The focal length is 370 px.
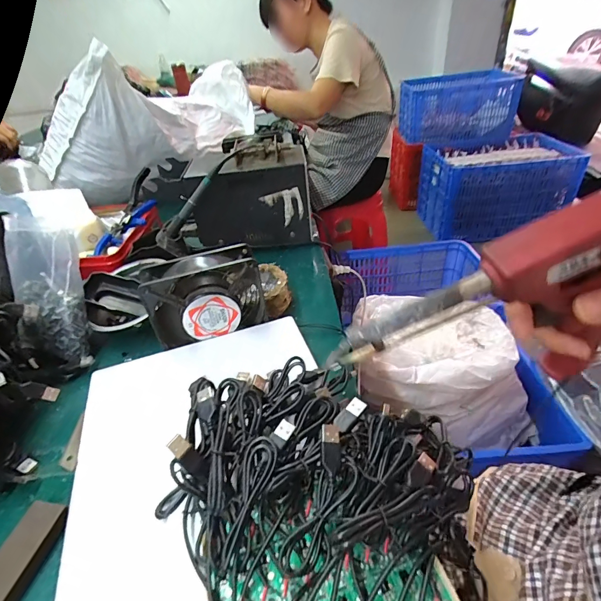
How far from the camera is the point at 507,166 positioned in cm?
193.0

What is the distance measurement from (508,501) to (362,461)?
0.252 meters

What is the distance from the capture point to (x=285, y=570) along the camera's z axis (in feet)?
0.721

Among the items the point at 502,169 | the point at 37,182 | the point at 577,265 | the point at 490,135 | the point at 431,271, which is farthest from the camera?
the point at 490,135

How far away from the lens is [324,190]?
1325mm

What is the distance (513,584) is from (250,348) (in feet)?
1.111

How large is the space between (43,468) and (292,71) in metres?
2.274

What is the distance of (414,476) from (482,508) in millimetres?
211

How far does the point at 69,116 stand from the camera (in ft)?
2.253

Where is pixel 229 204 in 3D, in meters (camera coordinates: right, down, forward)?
(-0.110, -0.148, 0.570)

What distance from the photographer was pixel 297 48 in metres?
1.207

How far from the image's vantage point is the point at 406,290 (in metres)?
1.543

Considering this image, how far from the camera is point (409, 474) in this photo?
24.8 centimetres

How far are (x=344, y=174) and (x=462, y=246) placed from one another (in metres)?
0.542

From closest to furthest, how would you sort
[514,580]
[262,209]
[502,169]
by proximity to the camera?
[514,580]
[262,209]
[502,169]

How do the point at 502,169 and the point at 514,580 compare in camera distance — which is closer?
the point at 514,580

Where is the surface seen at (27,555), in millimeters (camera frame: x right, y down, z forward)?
(-202, 188, 271)

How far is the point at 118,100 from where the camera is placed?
0.660 meters

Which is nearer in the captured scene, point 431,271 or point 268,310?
point 268,310

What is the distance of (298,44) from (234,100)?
13.33 inches

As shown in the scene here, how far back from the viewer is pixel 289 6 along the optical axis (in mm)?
1026

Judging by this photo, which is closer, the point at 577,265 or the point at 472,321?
the point at 577,265

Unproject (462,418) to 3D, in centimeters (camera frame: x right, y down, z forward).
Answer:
(38.0, 27.6, 86.2)
